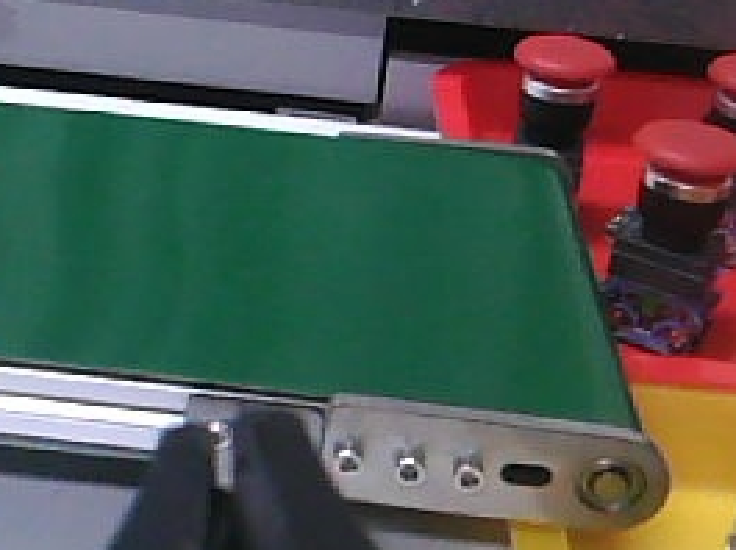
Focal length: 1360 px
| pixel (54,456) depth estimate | 40.7 cm |
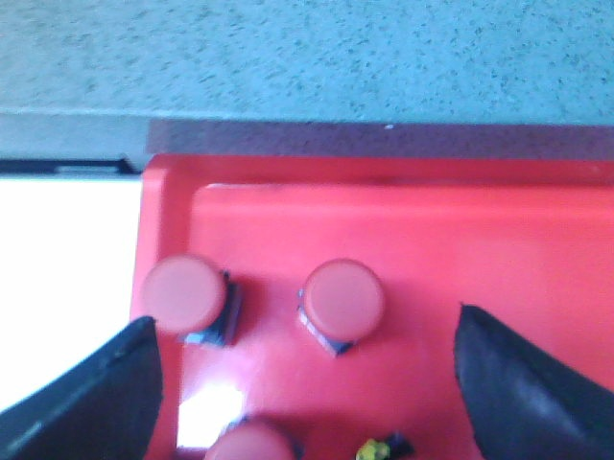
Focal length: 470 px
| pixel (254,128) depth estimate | 23.2 cm |
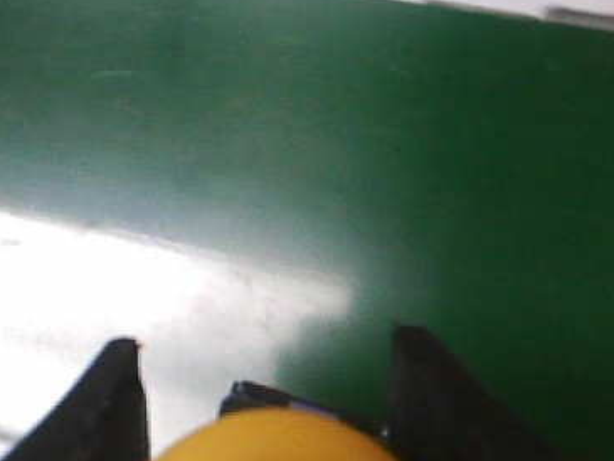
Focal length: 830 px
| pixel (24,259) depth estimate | 23.4 cm |
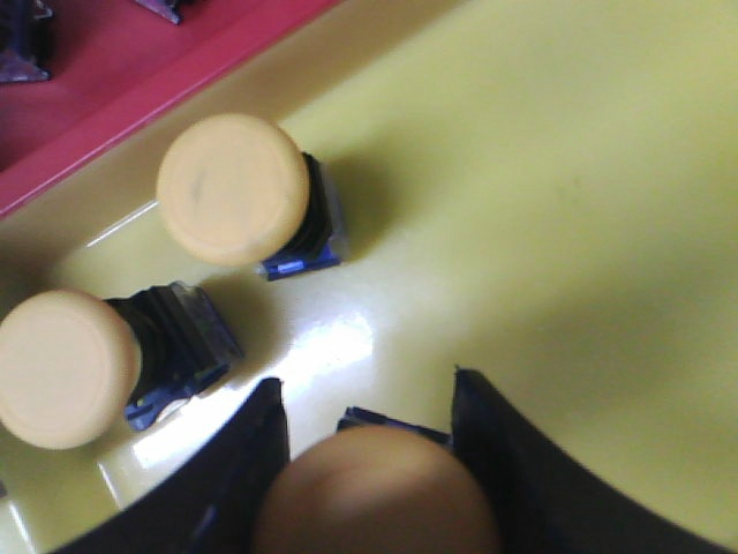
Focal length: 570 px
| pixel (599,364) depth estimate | 19.7 cm |
